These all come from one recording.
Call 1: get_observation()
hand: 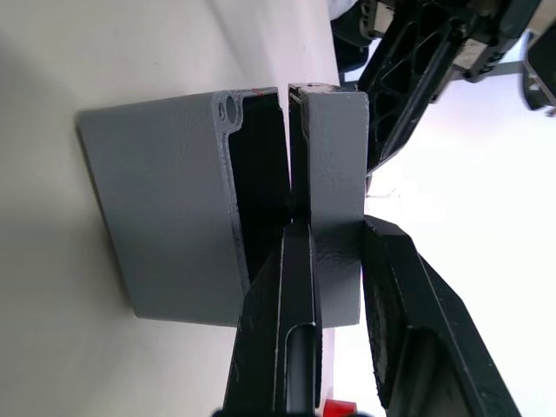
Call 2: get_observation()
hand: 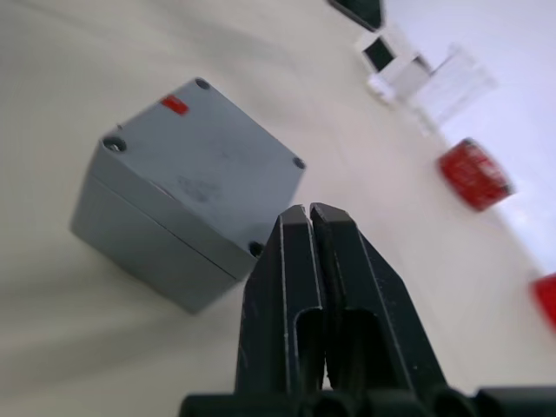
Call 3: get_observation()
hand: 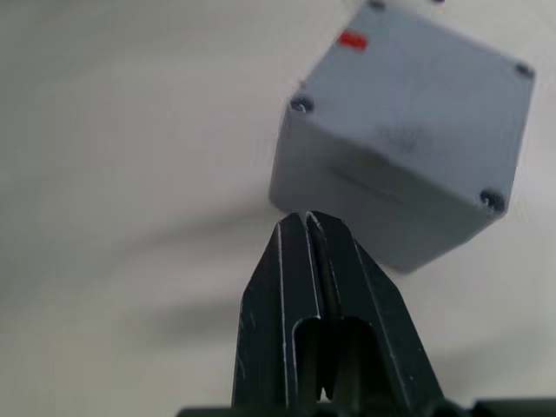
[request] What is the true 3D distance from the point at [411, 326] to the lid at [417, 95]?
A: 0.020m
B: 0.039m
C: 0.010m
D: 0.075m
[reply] D: 0.075m
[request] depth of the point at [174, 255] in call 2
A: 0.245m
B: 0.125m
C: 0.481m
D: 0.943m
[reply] B: 0.125m
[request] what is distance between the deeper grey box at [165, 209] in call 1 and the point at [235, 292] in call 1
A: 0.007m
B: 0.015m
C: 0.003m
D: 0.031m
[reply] D: 0.031m
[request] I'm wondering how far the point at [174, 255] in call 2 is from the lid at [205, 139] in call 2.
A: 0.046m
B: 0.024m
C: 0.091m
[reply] A: 0.046m
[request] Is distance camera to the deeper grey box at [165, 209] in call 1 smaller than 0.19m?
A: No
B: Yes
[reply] B: Yes
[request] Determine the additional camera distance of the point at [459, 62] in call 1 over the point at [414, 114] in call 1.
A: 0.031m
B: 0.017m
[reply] A: 0.031m
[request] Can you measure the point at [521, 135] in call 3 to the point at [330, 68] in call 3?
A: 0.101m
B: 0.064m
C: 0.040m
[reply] B: 0.064m
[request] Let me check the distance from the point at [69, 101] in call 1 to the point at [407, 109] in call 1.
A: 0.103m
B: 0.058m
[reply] A: 0.103m
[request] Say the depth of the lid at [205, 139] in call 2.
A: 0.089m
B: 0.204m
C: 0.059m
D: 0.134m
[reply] D: 0.134m
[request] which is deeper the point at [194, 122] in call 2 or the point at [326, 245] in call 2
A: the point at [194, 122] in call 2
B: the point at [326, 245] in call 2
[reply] A: the point at [194, 122] in call 2
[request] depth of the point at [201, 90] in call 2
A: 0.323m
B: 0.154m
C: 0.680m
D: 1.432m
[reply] B: 0.154m
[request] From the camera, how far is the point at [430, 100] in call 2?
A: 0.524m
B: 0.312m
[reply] A: 0.524m
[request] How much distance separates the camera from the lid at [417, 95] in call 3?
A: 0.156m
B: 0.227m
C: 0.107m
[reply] C: 0.107m
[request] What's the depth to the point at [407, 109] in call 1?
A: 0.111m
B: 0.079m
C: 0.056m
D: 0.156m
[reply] A: 0.111m
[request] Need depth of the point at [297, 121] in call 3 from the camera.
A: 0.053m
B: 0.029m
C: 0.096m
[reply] C: 0.096m
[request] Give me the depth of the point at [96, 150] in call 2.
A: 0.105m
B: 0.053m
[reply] A: 0.105m
